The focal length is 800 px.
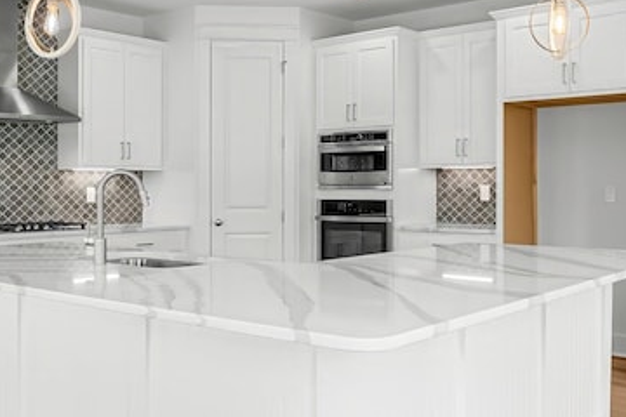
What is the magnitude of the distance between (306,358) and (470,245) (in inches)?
75.7

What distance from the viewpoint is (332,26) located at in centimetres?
669

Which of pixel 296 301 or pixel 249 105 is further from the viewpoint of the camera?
pixel 249 105

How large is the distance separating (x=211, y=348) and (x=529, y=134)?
160 inches

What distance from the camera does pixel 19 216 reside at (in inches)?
229

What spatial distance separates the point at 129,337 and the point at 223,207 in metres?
3.57

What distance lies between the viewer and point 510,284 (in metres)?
2.55

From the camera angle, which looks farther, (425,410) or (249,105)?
(249,105)

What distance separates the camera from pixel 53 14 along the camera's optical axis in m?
3.51

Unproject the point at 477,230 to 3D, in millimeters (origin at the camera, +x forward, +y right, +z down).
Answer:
(5789, 1190, 156)

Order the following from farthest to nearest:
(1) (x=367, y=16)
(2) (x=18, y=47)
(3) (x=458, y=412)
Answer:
(1) (x=367, y=16), (2) (x=18, y=47), (3) (x=458, y=412)

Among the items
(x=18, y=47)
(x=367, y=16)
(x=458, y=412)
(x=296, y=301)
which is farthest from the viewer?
(x=367, y=16)

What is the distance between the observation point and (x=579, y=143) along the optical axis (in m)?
5.87

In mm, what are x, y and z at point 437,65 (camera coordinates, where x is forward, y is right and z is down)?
(6037, 946, -1094)

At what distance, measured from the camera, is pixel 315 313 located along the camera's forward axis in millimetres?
2022

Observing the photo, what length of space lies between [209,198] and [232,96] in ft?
2.73

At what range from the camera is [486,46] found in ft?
19.0

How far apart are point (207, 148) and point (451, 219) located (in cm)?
201

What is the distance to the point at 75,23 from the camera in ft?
11.5

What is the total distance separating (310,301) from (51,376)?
1.36 meters

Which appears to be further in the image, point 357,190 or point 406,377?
point 357,190

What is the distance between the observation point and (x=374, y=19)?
6803 millimetres

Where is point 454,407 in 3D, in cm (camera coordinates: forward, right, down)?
(263, 46, 65)
